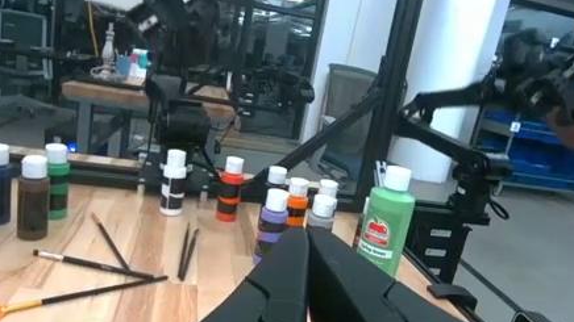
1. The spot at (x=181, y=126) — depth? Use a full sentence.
Looking through the camera, the spot at (x=181, y=126) is about 70.0 centimeters away.
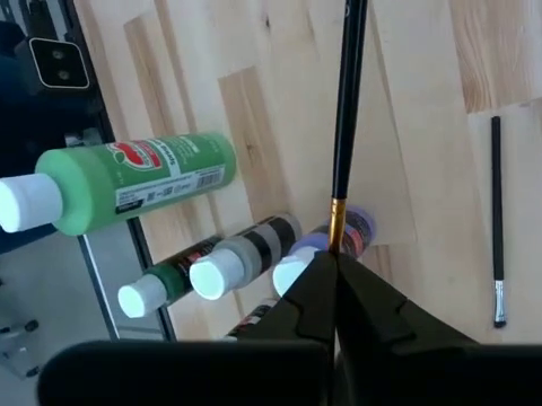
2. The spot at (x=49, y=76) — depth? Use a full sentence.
Looking through the camera, the spot at (x=49, y=76) is about 33.9 centimeters away.
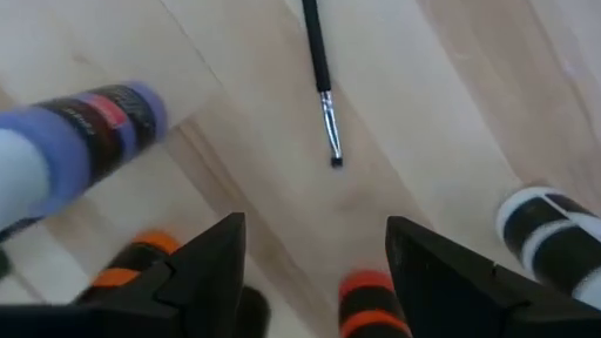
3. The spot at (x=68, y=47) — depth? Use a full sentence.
Looking through the camera, the spot at (x=68, y=47) is about 17.2 centimeters away.
